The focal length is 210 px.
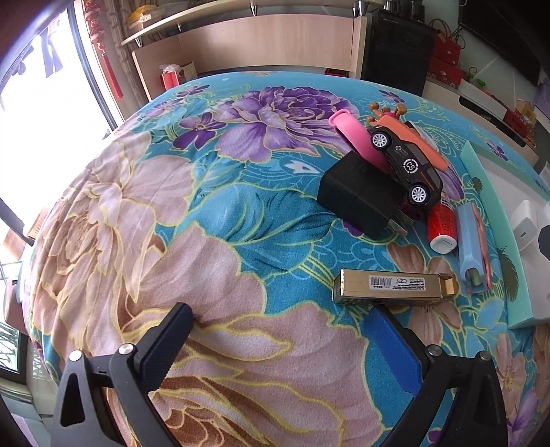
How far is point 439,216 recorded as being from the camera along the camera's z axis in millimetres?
123

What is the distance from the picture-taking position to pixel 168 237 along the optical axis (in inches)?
5.51

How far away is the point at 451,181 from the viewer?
0.168 metres

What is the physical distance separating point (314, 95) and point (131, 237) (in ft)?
0.978

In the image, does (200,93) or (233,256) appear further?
(200,93)

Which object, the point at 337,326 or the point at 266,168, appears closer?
the point at 337,326

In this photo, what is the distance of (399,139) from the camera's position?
112mm

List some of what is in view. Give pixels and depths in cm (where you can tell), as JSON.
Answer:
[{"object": "pink band", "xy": [357, 138]}, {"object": "black charger", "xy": [361, 196], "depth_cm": 11.9}, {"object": "gold box", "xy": [392, 286], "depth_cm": 9.8}, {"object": "toy car", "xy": [406, 161], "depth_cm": 11.1}, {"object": "red tube", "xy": [441, 223], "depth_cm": 11.9}, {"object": "blue-and-pink case", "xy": [472, 248]}]

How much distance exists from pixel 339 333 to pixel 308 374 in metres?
0.028

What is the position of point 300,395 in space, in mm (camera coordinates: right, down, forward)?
(11, 79, 89)

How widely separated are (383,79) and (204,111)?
3.798ft

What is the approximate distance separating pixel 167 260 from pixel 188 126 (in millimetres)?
180

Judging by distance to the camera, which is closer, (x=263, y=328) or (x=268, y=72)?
(x=263, y=328)

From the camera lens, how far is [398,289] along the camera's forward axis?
9.7cm

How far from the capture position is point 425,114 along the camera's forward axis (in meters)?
0.233

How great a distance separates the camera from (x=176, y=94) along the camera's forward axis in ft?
1.006

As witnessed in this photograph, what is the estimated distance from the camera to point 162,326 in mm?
83

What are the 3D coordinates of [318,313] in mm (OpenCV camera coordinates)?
(21, 39, 110)
